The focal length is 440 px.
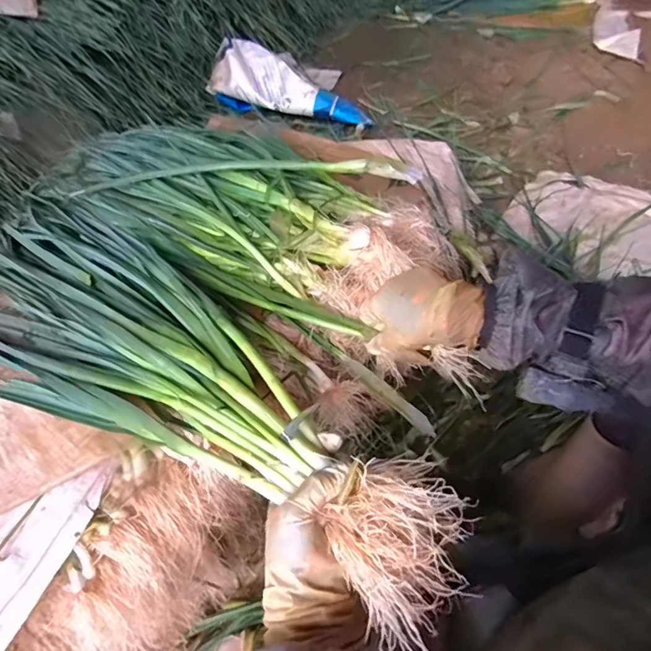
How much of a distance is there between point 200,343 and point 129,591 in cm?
28.2

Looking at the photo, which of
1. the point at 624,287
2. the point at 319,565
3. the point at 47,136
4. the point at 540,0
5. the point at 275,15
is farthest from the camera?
the point at 540,0

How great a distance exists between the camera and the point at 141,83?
1.375 metres

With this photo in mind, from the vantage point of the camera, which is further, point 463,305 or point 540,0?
point 540,0

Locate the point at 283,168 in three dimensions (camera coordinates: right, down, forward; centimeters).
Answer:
(-6.2, -23.1, 64.2)

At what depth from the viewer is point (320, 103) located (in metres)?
1.437

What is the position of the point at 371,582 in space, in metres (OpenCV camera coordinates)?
(0.031, 0.172, 0.294)

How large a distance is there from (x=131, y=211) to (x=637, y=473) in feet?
2.443

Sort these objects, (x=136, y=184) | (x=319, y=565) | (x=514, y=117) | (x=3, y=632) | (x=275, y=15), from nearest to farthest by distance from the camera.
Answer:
1. (x=319, y=565)
2. (x=3, y=632)
3. (x=136, y=184)
4. (x=514, y=117)
5. (x=275, y=15)

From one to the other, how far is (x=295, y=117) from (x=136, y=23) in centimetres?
53.8

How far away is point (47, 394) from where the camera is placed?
0.524 meters

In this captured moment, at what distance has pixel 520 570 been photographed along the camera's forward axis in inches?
15.51

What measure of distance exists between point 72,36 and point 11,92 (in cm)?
24.0

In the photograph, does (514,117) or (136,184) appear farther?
(514,117)

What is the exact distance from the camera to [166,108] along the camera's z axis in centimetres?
146.1

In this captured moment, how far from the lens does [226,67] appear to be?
147.5cm

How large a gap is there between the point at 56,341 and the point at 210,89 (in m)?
1.305

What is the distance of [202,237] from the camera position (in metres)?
0.599

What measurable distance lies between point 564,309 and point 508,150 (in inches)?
49.03

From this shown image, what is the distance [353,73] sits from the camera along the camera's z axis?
1726mm

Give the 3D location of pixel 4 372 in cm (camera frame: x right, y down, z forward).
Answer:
(-41.4, 6.0, 56.4)

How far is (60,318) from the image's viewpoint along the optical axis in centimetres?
59.4

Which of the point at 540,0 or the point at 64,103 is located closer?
the point at 64,103
